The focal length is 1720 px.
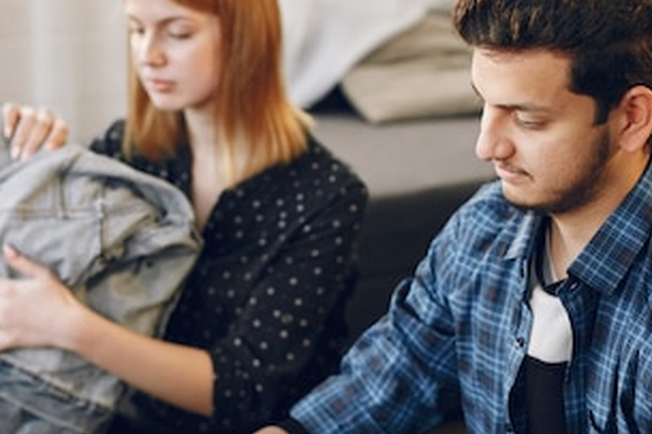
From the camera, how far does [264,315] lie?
214 cm

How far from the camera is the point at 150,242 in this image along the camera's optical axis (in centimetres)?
214

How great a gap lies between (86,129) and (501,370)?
201 centimetres

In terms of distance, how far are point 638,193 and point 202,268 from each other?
77 cm

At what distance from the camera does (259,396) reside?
83.5 inches

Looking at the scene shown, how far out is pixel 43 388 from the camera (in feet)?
6.90

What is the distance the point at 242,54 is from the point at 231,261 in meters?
0.26

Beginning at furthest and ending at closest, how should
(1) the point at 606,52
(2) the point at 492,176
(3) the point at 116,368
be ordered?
1. (2) the point at 492,176
2. (3) the point at 116,368
3. (1) the point at 606,52

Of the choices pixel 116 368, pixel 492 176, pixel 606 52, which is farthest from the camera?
pixel 492 176

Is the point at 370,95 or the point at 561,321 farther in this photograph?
the point at 370,95

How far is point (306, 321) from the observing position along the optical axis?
215cm

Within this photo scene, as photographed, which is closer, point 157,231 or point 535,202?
point 535,202

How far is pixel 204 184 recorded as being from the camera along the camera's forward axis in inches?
89.0

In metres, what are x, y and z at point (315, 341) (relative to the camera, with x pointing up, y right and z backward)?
(-0.16, -0.01, -2.18)

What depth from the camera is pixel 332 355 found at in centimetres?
226

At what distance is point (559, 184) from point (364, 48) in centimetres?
214

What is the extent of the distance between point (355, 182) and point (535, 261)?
1.73 feet

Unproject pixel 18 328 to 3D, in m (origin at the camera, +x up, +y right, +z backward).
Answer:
(-0.13, -0.37, -2.07)

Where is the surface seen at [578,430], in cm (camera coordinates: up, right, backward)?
(-21, 24, -167)

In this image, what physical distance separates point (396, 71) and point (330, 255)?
1.57m

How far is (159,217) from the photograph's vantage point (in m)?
2.17

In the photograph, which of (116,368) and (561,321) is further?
(116,368)

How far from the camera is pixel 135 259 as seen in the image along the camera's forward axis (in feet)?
7.13
